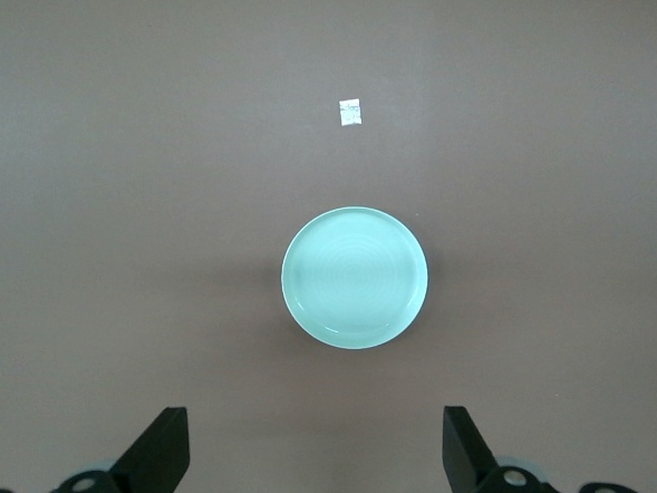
In the gripper's forward direction, the gap from the tips to the green plate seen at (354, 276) measures 0.397 m.
Along the camera's viewing axis, the small white tag is 0.524 m out.
To reach the small white tag, the hand has to go right.
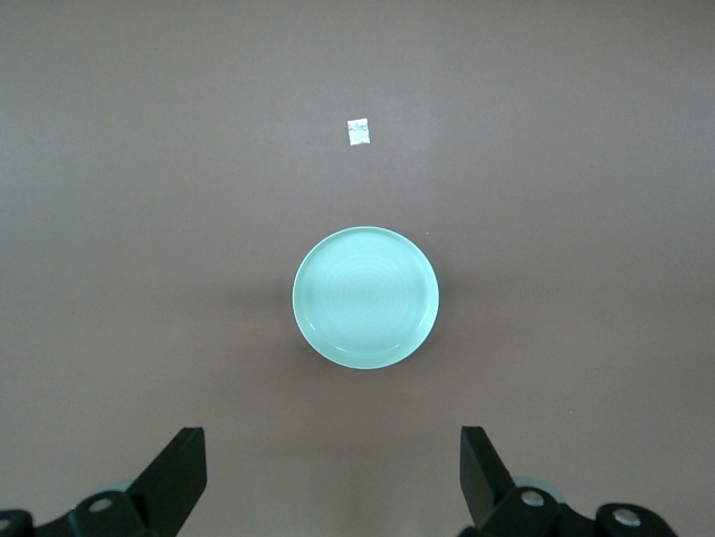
In the gripper's forward direction, the gap from the tips to the green plate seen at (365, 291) measures 0.397 m.
Along the camera's viewing axis, the small white tag is 0.526 m out.
To reach the green plate, the hand has to go right.
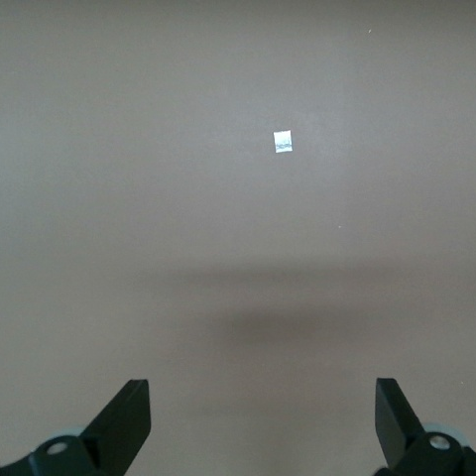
In the gripper's forward direction, the gap from the tips to the small white tag measures 0.411 m.
